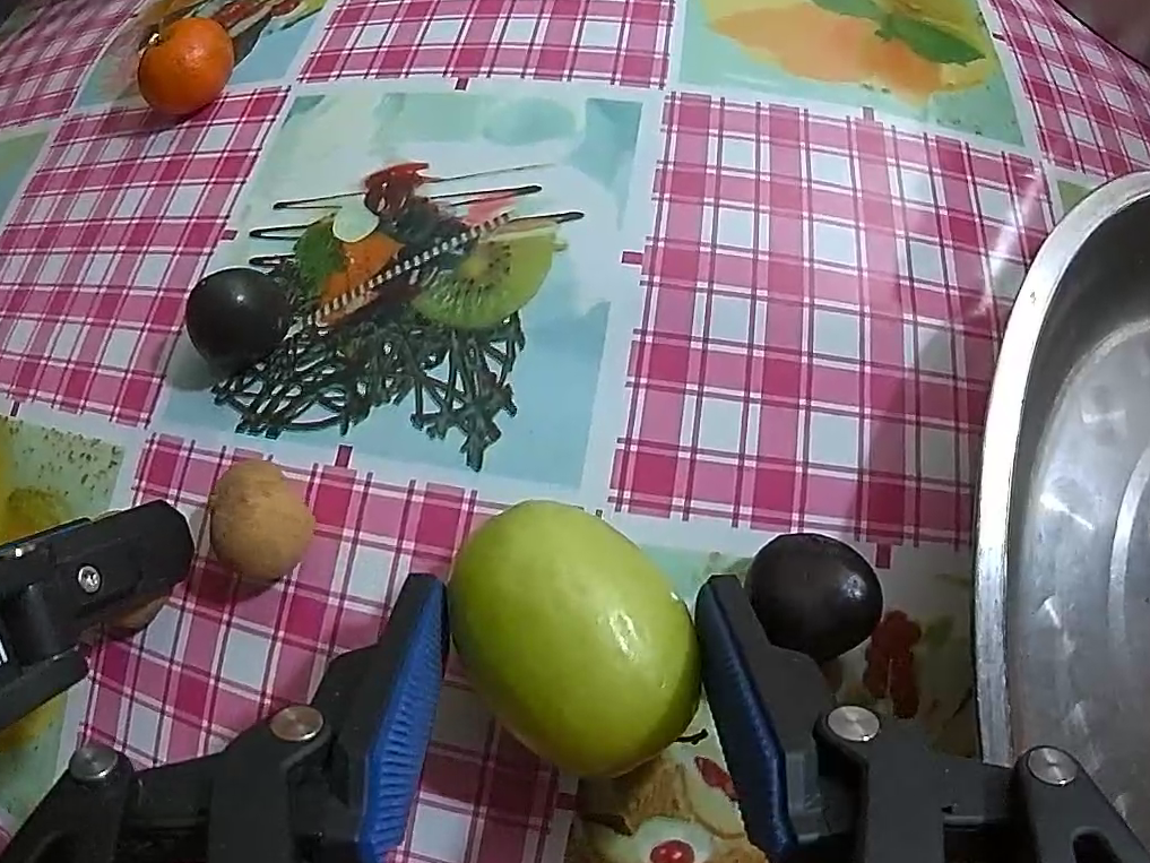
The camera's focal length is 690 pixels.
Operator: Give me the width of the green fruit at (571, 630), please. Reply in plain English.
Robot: The width across the green fruit at (571, 630) works out to 0.037 metres.
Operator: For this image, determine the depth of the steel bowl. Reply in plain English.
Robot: The depth at the steel bowl is 0.144 metres.
